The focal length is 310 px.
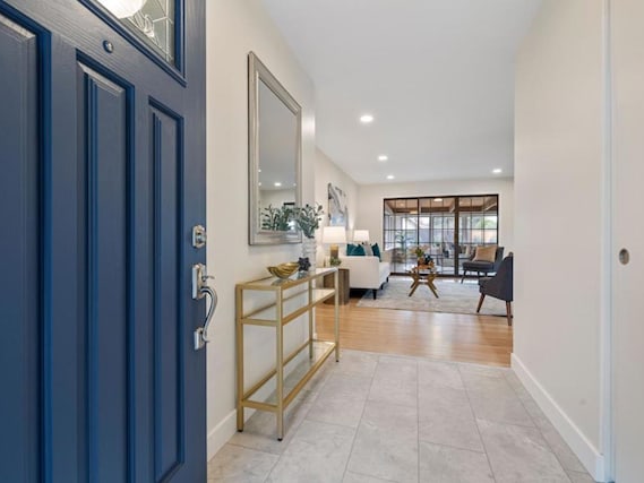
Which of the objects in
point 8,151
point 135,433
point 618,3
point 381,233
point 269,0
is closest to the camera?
point 8,151

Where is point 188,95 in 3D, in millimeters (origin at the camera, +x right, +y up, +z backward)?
(-413, 452, -962)

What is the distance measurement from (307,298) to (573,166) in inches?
74.9

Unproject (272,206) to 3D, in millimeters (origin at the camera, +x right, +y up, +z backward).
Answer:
(-334, 236, -2083)

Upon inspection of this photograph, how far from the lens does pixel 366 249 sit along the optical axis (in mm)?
6141

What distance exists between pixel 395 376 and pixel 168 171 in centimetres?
211

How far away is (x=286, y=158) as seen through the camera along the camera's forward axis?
2282mm

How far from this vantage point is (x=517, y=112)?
2.36 metres

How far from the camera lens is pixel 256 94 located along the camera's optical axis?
1857 mm

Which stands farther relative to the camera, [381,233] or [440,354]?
[381,233]

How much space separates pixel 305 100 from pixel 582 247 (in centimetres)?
227

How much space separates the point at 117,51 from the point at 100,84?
105 millimetres

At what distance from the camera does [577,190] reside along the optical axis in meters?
1.49

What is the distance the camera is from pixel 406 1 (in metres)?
1.91

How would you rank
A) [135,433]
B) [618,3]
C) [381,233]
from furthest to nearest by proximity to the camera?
[381,233], [618,3], [135,433]

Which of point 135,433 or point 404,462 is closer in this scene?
point 135,433

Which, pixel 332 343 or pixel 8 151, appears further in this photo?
pixel 332 343

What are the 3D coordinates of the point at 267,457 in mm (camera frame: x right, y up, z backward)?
(-254, -1011, -1450)

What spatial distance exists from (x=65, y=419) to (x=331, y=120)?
153 inches

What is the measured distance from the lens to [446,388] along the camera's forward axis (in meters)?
2.12

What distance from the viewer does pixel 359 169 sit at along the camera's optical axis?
653 centimetres

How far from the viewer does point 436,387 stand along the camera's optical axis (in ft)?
6.99

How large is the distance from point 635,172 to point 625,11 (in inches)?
24.8
